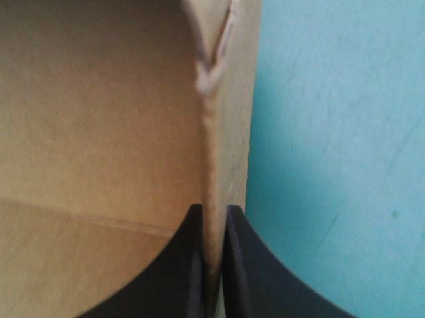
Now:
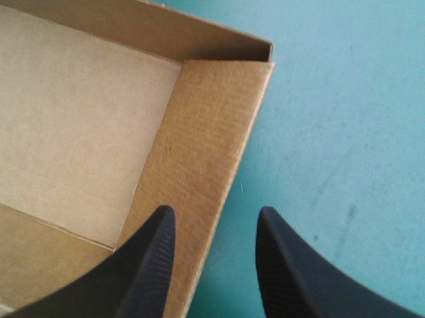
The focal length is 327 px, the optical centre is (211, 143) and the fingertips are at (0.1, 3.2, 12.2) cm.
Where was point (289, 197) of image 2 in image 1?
[358, 157]
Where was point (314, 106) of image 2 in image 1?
[391, 29]
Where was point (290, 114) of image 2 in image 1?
[358, 43]
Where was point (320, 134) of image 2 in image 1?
[400, 70]
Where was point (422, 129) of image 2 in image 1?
out of view
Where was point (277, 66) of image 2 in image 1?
out of view
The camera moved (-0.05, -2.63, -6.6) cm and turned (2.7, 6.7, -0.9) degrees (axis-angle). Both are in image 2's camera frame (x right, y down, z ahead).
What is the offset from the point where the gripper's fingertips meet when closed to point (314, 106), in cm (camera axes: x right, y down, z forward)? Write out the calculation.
In image 1: (391, 29)
Lens distortion: small
With the camera's turn undone = (391, 29) rotated by (-2.7, -6.7, 0.9) degrees = (343, 54)
Shift in y = 54 − 106 = -52 px
Pixels from centre = 54 − 143 = -89 px
Depth = (focal length × move down − pixels from centre × move ahead) / shift = (327 × (-2.63) − (-89) × (-6.6)) / (-52) = (-860.01 − 587.4) / (-52) = -1447.41 / (-52) = 27.8 cm
Right of the camera = (x − centre x) × depth / focal length = (314 − 211) × 27.8 / 327 = 8.8 cm
Down from the camera = (y − centre y) × depth / focal length = (106 − 143) × 27.8 / 327 = -3.1 cm
Offset = (right, down, depth) − fingertips = (8.8, -3.1, 27.8) − (0.1, 3.2, 12.2) = (8.7, -6.3, 15.6) cm
If I closed now, would that point be between the fingertips? no
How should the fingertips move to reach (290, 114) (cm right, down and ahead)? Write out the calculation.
In image 1: (358, 43)
Lens distortion: small
With the camera's turn undone = (358, 43) rotated by (-2.7, -6.7, 0.9) degrees = (314, 65)
Shift in y = 65 − 114 = -49 px
Pixels from centre = 65 − 143 = -78 px
Depth = (focal length × move down − pixels from centre × move ahead) / shift = (327 × (-2.63) − (-78) × (-6.6)) / (-49) = (-860.01 − 514.8) / (-49) = -1374.81 / (-49) = 28.1 cm
Right of the camera = (x − centre x) × depth / focal length = (290 − 211) × 28.1 / 327 = 6.8 cm
Down from the camera = (y − centre y) × depth / focal length = (114 − 143) × 28.1 / 327 = -2.5 cm
Offset = (right, down, depth) − fingertips = (6.8, -2.5, 28.1) − (0.1, 3.2, 12.2) = (6.7, -5.7, 15.9) cm
If I closed now, would that point be between the fingertips? no
